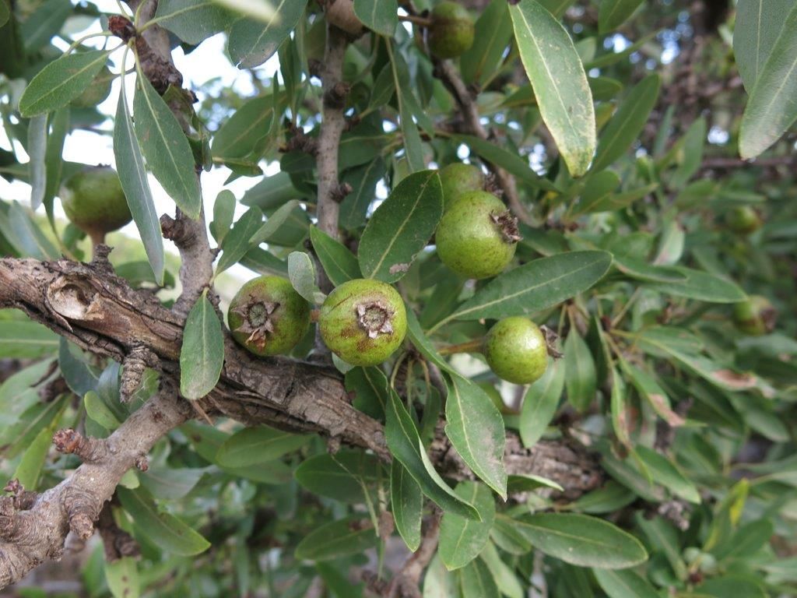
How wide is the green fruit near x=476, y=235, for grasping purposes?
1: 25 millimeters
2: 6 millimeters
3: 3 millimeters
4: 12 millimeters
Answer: 1
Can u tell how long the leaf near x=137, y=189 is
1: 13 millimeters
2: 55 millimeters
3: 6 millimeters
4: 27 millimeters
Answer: 2
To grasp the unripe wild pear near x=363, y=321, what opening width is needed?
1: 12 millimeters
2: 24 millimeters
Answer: 2
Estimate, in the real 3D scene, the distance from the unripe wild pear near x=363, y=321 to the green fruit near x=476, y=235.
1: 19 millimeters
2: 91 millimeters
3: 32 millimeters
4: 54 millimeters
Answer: 4
